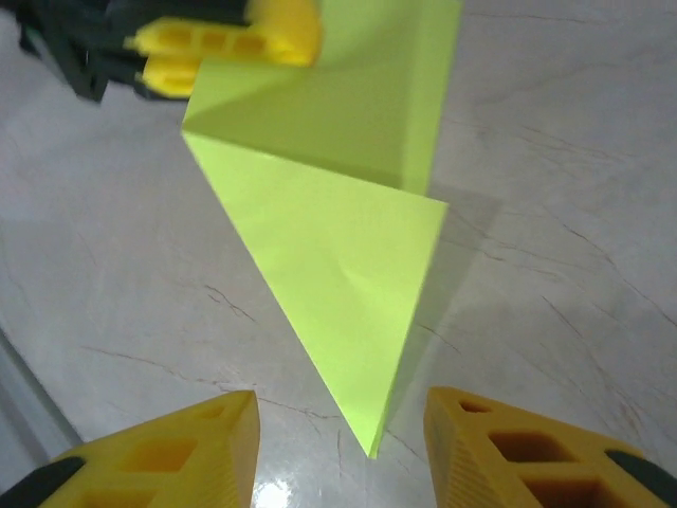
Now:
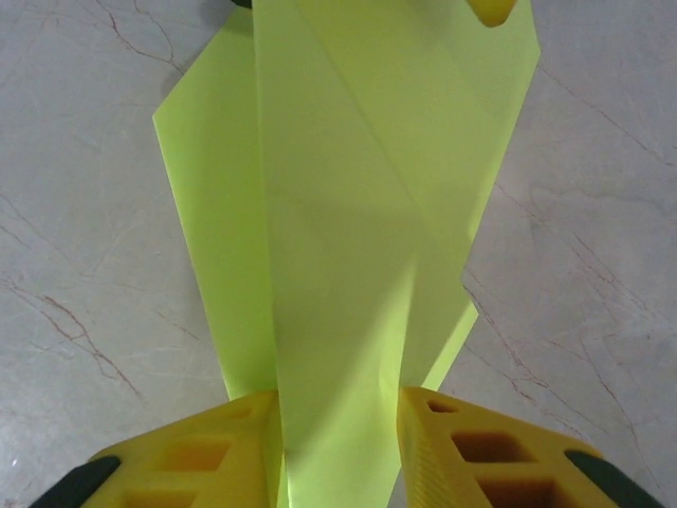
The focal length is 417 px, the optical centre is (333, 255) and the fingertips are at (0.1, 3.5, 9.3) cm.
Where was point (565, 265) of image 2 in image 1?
[517, 152]
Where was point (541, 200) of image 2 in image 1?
[483, 112]
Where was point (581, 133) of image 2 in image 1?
[511, 43]
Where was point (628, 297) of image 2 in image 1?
[585, 154]
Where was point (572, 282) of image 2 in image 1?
[526, 162]
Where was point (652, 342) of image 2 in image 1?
[618, 182]
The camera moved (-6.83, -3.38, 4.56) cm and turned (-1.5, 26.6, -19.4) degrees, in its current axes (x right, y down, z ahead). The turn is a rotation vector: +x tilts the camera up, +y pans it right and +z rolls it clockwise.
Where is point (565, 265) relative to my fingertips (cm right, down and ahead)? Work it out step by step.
Same point in image 1: (517, 152)
Lens distortion: small
Without the rotation = (517, 152) rotated by (1.5, -26.6, 19.4) degrees = (339, 181)
Disparity in x = 339 − 565 = -226 px
Pixels from centre = 339 − 333 = 6 px
Depth = (focal length × move right − pixels from centre × move ahead) ÷ disparity = (417 × (-6.83) − 6 × 4.56) ÷ (-226) = (-2848.11 − 27.36) ÷ (-226) = -2875.47 ÷ (-226) = 12.7 cm
Right of the camera = (x − centre x) × depth ÷ focal length = (565 − 333) × 12.7 ÷ 417 = 7.1 cm
Down from the camera = (y − centre y) × depth ÷ focal length = (265 − 255) × 12.7 ÷ 417 = 0.3 cm
Offset = (right, down, depth) − fingertips = (7.1, 0.3, 12.7) − (0.1, 3.5, 9.3) = (7.0, -3.2, 3.4) cm
Between the fingers? no
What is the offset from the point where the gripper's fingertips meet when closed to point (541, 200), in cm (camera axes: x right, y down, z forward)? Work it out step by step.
Same point in image 1: (483, 112)
Lens distortion: small
Without the rotation = (483, 112) rotated by (1.5, -26.6, 19.4) degrees = (325, 134)
Disparity in x = 325 − 541 = -216 px
Pixels from centre = 325 − 333 = -8 px
Depth = (focal length × move right − pixels from centre × move ahead) ÷ disparity = (417 × (-6.83) − (-8) × 4.56) ÷ (-216) = (-2848.11 − (-36.48)) ÷ (-216) = -2811.63 ÷ (-216) = 13.0 cm
Right of the camera = (x − centre x) × depth ÷ focal length = (541 − 333) × 13.0 ÷ 417 = 6.5 cm
Down from the camera = (y − centre y) × depth ÷ focal length = (200 − 255) × 13.0 ÷ 417 = -1.7 cm
Offset = (right, down, depth) − fingertips = (6.5, -1.7, 13.0) − (0.1, 3.5, 9.3) = (6.4, -5.2, 3.7) cm
Between the fingers? no
